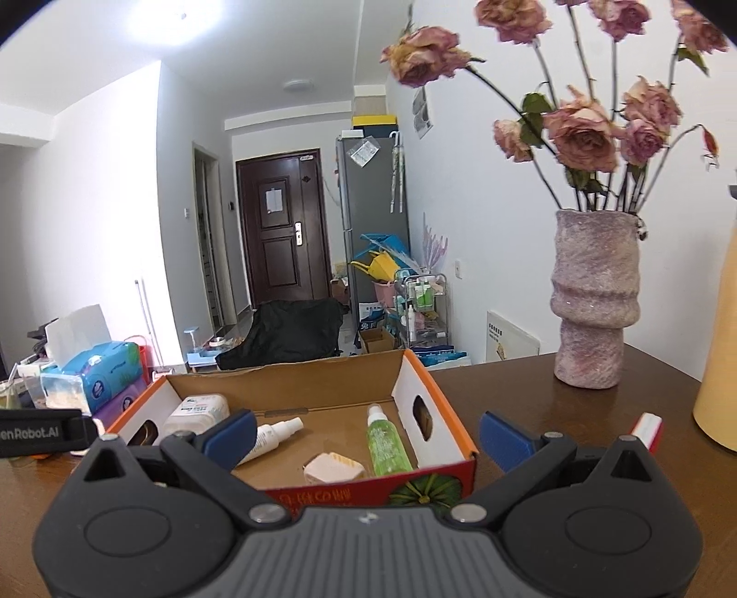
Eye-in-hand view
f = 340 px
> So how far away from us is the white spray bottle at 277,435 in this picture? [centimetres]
around 35.1 cm
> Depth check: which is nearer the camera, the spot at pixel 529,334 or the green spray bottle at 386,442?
the green spray bottle at 386,442
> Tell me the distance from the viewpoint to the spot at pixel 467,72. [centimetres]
around 114.3 cm
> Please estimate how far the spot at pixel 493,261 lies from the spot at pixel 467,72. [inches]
around 34.5 in
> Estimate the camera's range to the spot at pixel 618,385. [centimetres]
around 40.2 cm
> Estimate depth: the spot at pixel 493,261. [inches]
around 52.5 in
